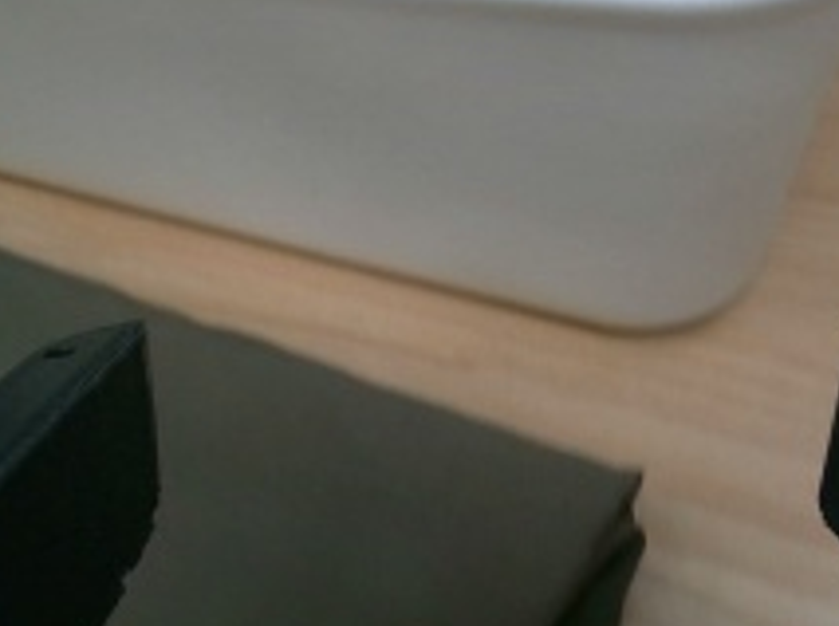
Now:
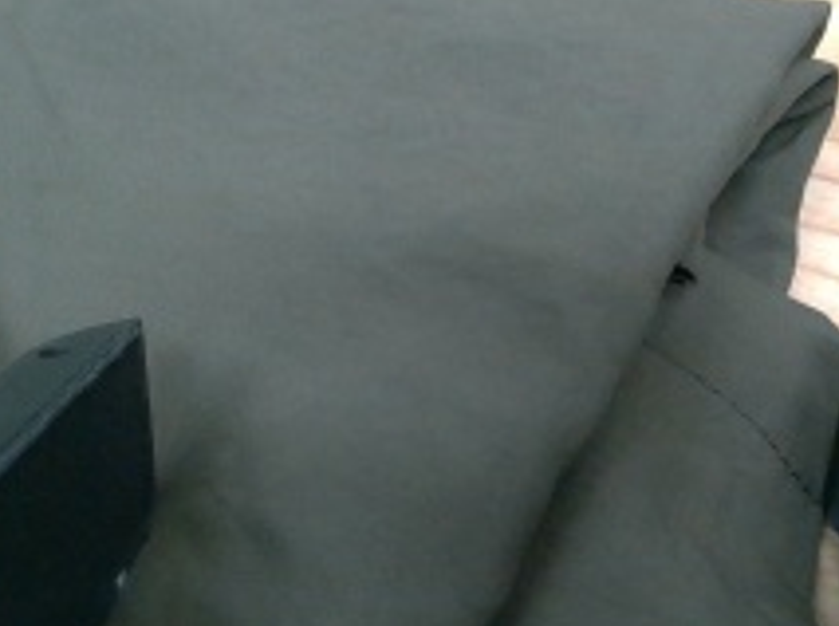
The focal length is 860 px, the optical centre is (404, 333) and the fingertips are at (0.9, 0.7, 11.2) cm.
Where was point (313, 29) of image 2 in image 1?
[281, 457]
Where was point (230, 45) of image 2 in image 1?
[221, 463]
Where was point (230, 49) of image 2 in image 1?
[221, 466]
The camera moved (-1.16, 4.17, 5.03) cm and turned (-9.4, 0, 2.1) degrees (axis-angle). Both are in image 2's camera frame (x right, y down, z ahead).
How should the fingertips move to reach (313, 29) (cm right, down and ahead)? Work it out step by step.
Match in image 1: (281, 457)
Lens distortion: small
With the camera's turn undone = (281, 457) rotated by (9.4, 0, -2.1) degrees = (284, 319)
Shift in y = 319 - 29 = 290 px
Pixels from centre = 319 - 333 = -14 px
Depth = (focal length * move down - pixels from centre * move ahead) / shift = (860 * 4.17 - (-14) * 5.03) / 290 = (3586.2 - (-70.42)) / 290 = 3656.62 / 290 = 12.6 cm
Right of the camera = (x - centre x) * depth / focal length = (313 - 404) * 12.6 / 860 = -1.3 cm
Down from the camera = (y - centre y) * depth / focal length = (29 - 333) * 12.6 / 860 = -4.5 cm
From the fingertips = (right, down, depth) - fingertips = (-1.3, -4.5, 12.6) - (0.9, 0.7, 11.2) = (-2.2, -5.2, 1.4) cm
Is that point where the fingertips would close? no
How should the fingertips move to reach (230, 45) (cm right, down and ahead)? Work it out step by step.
Match in image 1: (221, 463)
Lens distortion: small
With the camera's turn undone = (221, 463) rotated by (9.4, 0, -2.1) degrees = (225, 327)
Shift in y = 327 - 45 = 282 px
Pixels from centre = 327 - 333 = -6 px
Depth = (focal length * move down - pixels from centre * move ahead) / shift = (860 * 4.17 - (-6) * 5.03) / 282 = (3586.2 - (-30.18)) / 282 = 3616.38 / 282 = 12.8 cm
Right of the camera = (x - centre x) * depth / focal length = (230 - 404) * 12.8 / 860 = -2.6 cm
Down from the camera = (y - centre y) * depth / focal length = (45 - 333) * 12.8 / 860 = -4.3 cm
From the fingertips = (right, down, depth) - fingertips = (-2.6, -4.3, 12.8) - (0.9, 0.7, 11.2) = (-3.5, -5.0, 1.6) cm
Is that point where the fingertips would close? no
